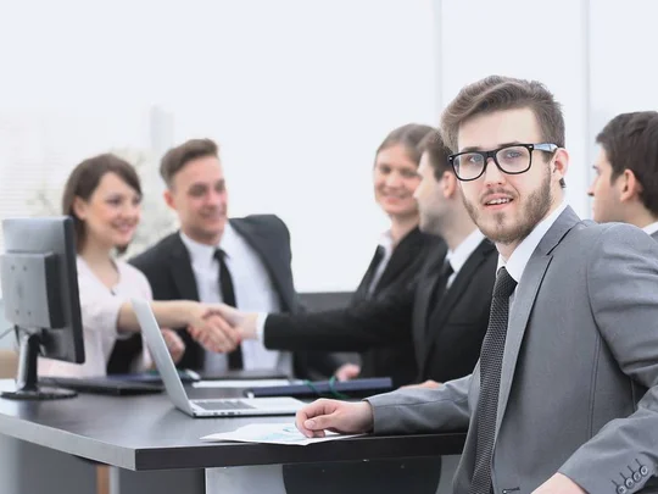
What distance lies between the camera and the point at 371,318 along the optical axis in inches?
163

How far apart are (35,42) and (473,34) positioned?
8.37 feet

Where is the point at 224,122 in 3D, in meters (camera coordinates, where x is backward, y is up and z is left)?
(-6.62, 0.71, 0.60)

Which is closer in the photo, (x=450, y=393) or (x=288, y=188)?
(x=450, y=393)

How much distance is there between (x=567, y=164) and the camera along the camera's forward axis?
7.28ft

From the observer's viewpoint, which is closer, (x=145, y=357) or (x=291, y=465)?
(x=291, y=465)

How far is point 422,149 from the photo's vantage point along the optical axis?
4118mm

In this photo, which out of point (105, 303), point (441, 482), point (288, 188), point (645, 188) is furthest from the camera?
point (288, 188)

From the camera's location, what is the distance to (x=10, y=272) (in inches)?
151

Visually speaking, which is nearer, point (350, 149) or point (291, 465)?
point (291, 465)

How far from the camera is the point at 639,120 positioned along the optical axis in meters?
3.24

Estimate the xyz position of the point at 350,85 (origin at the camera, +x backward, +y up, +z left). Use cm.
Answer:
(-686, 96, -13)

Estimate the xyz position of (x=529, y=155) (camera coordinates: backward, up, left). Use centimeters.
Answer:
(-216, 17, -38)

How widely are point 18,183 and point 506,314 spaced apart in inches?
184

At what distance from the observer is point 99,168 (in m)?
4.83

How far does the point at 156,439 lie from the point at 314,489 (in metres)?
0.36

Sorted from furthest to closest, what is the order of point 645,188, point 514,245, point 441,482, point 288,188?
point 288,188
point 645,188
point 441,482
point 514,245

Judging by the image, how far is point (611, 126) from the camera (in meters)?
3.31

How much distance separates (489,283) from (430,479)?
83 cm

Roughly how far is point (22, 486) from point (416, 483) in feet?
5.12

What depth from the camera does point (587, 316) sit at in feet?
6.53

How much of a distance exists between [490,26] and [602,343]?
16.9ft

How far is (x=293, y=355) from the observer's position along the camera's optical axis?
493 centimetres
